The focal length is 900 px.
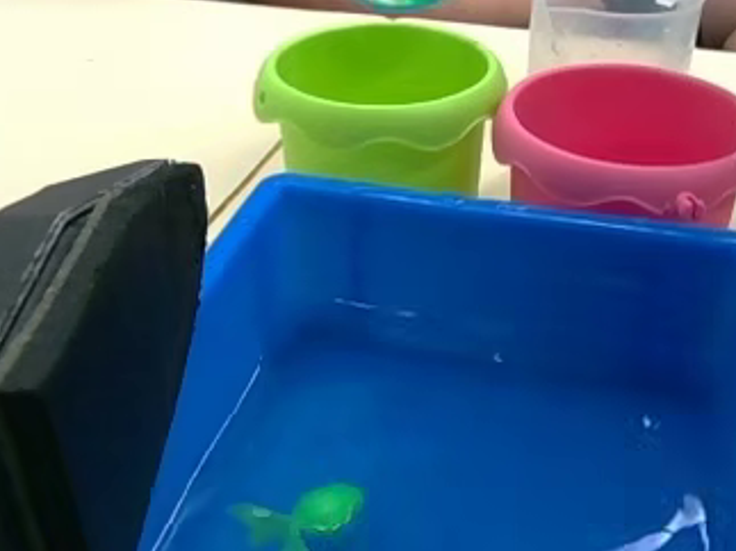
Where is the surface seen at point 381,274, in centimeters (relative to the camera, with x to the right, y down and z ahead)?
(0.5, -0.1, 34.1)

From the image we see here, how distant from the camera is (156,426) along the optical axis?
82 mm

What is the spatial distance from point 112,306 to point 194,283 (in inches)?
0.99

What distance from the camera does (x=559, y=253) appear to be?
1.043 feet

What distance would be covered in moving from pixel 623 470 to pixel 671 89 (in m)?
0.180

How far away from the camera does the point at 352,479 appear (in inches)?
11.82

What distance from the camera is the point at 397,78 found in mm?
443

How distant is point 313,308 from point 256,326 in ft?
0.088

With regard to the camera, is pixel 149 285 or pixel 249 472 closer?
pixel 149 285

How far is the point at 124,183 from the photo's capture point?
0.081 m

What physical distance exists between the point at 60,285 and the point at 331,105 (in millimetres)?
309

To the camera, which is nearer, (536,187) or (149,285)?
(149,285)

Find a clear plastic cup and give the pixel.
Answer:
[618,21]

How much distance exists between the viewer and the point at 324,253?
341 millimetres

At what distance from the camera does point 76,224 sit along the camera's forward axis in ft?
0.241

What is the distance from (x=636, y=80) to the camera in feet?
1.289

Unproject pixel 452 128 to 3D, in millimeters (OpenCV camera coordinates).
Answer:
(35, -62, 373)
